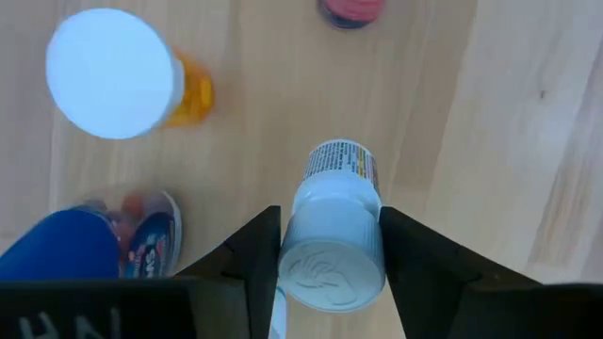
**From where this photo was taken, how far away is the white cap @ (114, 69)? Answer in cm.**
10.9 cm

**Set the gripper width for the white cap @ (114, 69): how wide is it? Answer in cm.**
4.6 cm

